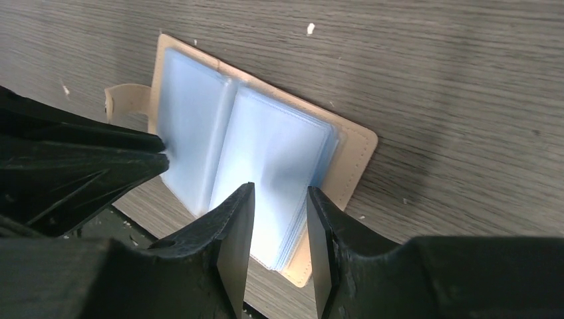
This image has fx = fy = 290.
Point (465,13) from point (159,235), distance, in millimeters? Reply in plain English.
Measured in 3D, the distance from point (465,13) to point (159,235) is 263 millimeters.
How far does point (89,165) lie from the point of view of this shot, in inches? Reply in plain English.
Point (89,165) sits 6.4 inches from the camera.
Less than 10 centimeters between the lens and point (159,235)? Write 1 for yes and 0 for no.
0
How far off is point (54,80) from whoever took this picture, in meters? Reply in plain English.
Point (54,80) appears at a camera distance of 0.297 meters.
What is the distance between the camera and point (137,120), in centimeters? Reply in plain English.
The camera sees point (137,120) at a depth of 23.2 centimeters.
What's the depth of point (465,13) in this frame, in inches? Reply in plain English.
Point (465,13) is at a depth of 4.1 inches.
